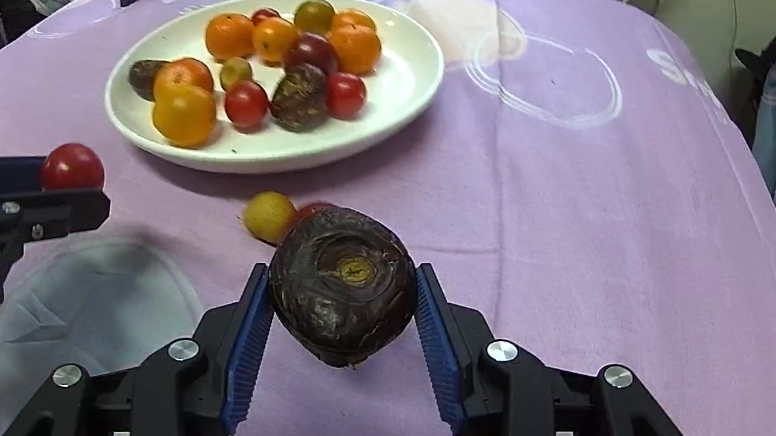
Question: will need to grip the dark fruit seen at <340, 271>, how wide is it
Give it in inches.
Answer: Somewhere near 1.6 inches.

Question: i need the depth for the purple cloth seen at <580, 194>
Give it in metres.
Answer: It's roughly 0.220 metres from the lens.

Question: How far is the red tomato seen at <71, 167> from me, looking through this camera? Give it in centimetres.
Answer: It's roughly 13.8 centimetres from the lens.

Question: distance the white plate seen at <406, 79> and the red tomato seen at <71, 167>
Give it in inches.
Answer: Best guess: 9.3 inches.

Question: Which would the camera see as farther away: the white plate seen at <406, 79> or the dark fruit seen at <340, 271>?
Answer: Probably the white plate.

